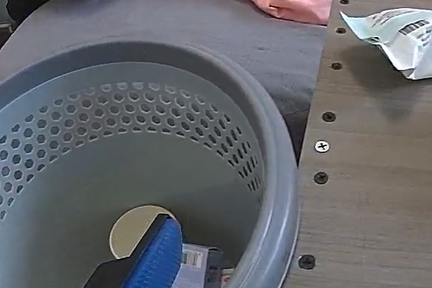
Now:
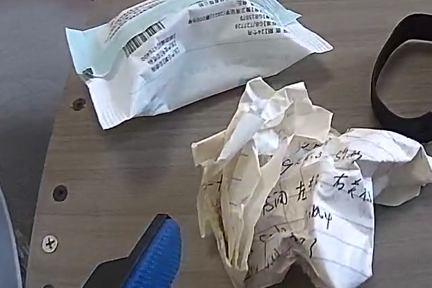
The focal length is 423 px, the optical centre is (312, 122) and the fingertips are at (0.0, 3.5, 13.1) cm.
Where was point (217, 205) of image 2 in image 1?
out of view
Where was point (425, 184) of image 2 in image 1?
out of view
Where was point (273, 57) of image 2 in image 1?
out of view
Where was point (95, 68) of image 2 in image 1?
[378, 38]
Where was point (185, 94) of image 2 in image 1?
[426, 71]
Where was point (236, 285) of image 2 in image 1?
out of view
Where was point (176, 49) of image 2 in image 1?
[430, 39]
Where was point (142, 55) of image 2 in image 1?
[416, 35]
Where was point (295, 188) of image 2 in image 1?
out of view
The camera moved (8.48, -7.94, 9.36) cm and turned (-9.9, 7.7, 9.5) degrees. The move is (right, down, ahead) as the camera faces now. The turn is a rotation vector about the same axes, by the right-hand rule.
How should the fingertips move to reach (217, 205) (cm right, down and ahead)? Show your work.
Same point in image 1: out of view, so can't triangulate
Depth ~ 13.8 cm
Right of the camera = (x - centre x) * depth / focal length = (217 - 312) * 13.8 / 423 = -3.1 cm
Down from the camera = (y - centre y) * depth / focal length = (205 - 122) * 13.8 / 423 = 2.7 cm
Offset = (right, down, depth) - fingertips = (-3.1, 2.7, 13.8) - (0.0, 3.5, 13.1) = (-3.1, -0.8, 0.7) cm
If I closed now, would that point be between the fingertips? maybe
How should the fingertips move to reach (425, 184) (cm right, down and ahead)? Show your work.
Same point in image 1: out of view, so can't triangulate
Depth ~ 15.7 cm
Right of the camera = (x - centre x) * depth / focal length = (425 - 312) * 15.7 / 423 = 4.2 cm
Down from the camera = (y - centre y) * depth / focal length = (184 - 122) * 15.7 / 423 = 2.3 cm
Offset = (right, down, depth) - fingertips = (4.2, 2.3, 15.7) - (0.0, 3.5, 13.1) = (4.2, -1.2, 2.6) cm
If I closed now, would that point be between the fingertips? no
